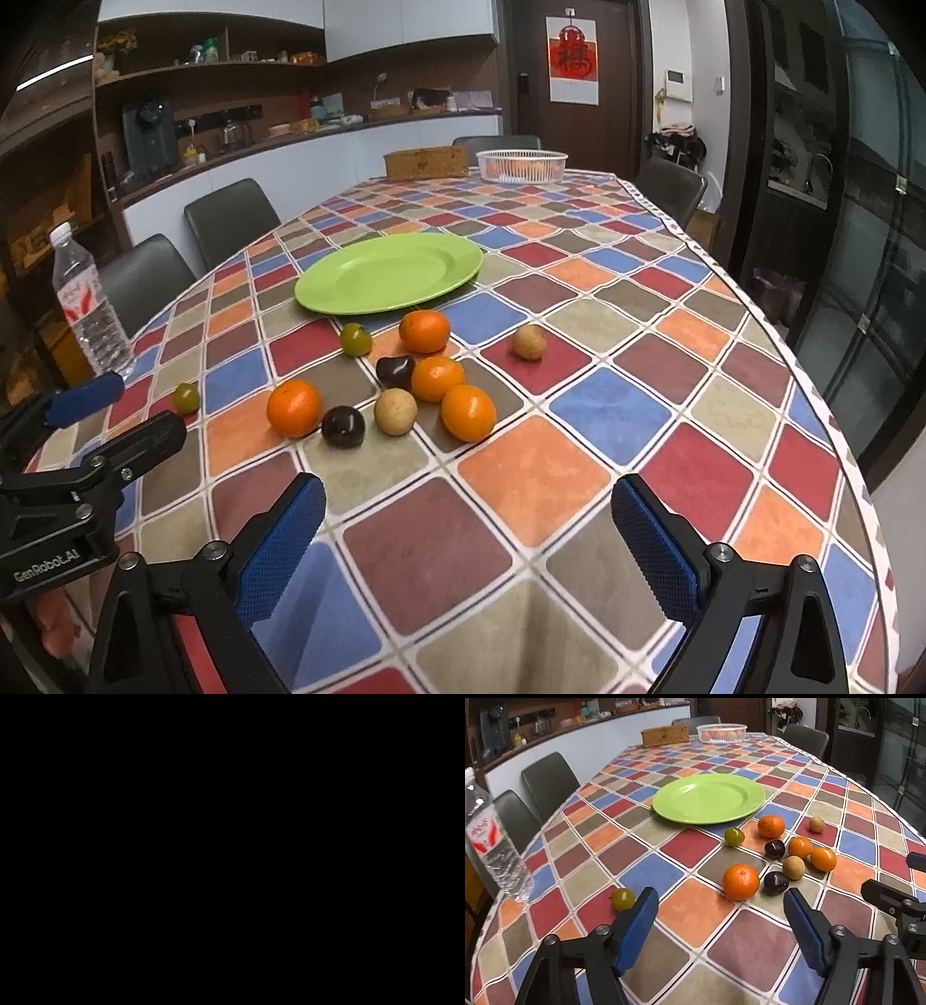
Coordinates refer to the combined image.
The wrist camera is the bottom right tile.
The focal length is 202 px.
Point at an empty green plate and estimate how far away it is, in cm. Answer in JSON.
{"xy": [709, 801], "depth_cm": 39.6}
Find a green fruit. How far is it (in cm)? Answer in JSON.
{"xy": [735, 836], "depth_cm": 27.6}
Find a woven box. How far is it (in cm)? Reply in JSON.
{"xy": [664, 734], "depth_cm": 93.5}
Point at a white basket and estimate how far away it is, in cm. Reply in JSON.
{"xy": [722, 732], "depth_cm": 88.1}
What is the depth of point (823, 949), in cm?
6.4
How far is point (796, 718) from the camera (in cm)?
187.3
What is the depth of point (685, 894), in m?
0.225
